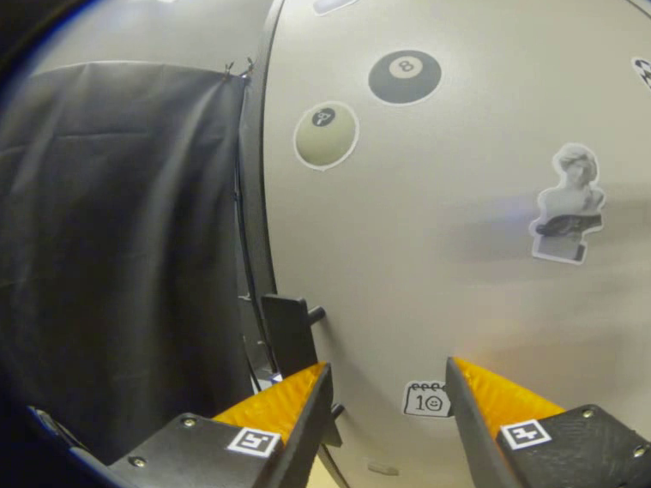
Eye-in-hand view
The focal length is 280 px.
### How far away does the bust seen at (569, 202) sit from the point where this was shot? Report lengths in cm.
The depth is 10.1 centimeters.

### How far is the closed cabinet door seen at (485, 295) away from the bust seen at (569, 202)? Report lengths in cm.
approx 7.5 centimeters

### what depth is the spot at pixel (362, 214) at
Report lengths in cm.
17.0 centimeters.

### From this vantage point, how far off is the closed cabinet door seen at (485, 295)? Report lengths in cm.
Somewhere near 13.2 centimeters.

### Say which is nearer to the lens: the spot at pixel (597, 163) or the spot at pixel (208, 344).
It looks like the spot at pixel (597, 163) is nearer.

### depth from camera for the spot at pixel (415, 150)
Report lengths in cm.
Approximately 14.7 centimeters.

